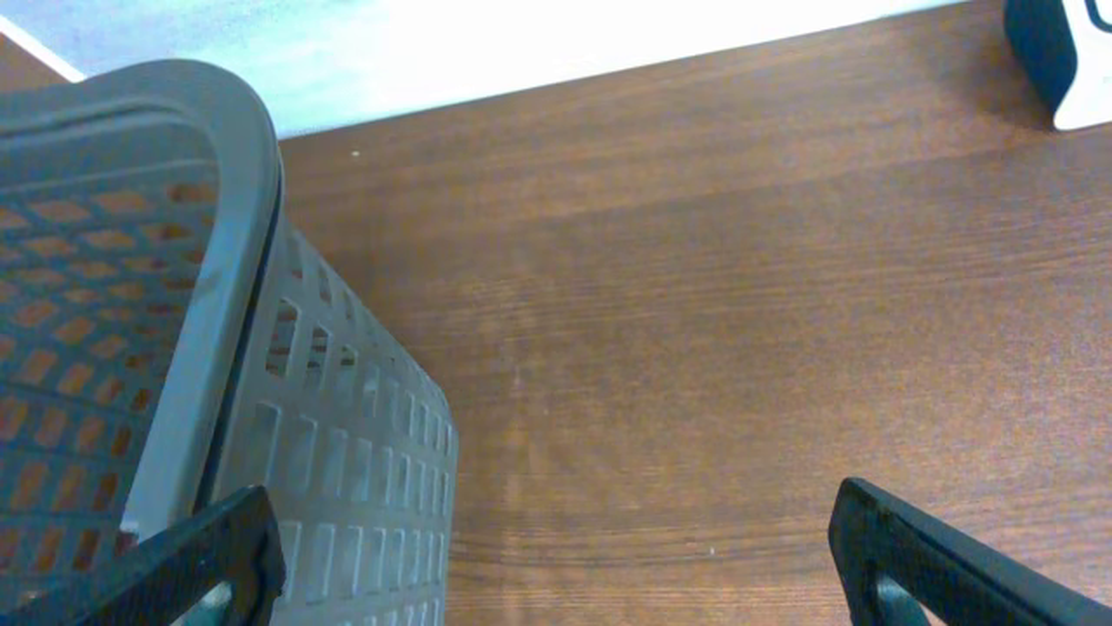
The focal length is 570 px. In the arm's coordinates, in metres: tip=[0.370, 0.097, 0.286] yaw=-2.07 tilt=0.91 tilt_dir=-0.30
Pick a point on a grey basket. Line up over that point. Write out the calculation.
Grey basket: at (205, 372)
Spot straight below the gripper: (668, 555)
Offset right in the picture ≈ -0.094 m
Offset up in the picture ≈ 0.036 m
Picture right, in the arm's axes = (cos(yaw), sin(yaw)) = (cos(-2.07), sin(-2.07)) = (-0.479, -0.878)
Picture up, in the arm's axes = (-sin(yaw), cos(yaw)) = (0.878, -0.479)
Move = offset right * picture right + offset up * picture up = -0.094 * (-0.479, -0.878) + 0.036 * (0.878, -0.479) = (0.077, 0.065) m
Target = tip + move = (0.370, 0.097) + (0.077, 0.065) = (0.447, 0.162) m
Distance to move = sqrt(0.077^2 + 0.065^2) = 0.101 m
Already lined up (within 0.02 m)? 0.101 >= 0.02, so no
